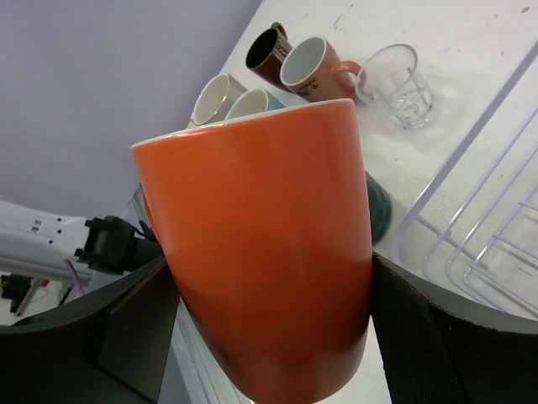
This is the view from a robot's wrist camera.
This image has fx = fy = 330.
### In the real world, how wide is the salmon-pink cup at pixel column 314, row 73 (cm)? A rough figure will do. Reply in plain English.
Width-wise, the salmon-pink cup at pixel column 314, row 73 comes in at 6 cm.

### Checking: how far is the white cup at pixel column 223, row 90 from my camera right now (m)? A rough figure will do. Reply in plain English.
Along the camera's viewing axis, the white cup at pixel column 223, row 90 is 0.46 m out.

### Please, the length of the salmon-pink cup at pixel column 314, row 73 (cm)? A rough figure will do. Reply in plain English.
Taking its longest dimension, the salmon-pink cup at pixel column 314, row 73 measures about 10 cm.

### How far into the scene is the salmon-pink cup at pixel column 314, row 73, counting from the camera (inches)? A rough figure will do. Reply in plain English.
The camera sees the salmon-pink cup at pixel column 314, row 73 at a depth of 15 in.

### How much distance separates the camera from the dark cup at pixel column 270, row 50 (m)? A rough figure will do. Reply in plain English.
The depth of the dark cup at pixel column 270, row 50 is 0.48 m.

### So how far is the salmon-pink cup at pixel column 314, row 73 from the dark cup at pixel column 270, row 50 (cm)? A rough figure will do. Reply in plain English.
In the real scene, the salmon-pink cup at pixel column 314, row 73 and the dark cup at pixel column 270, row 50 are separated by 15 cm, point to point.

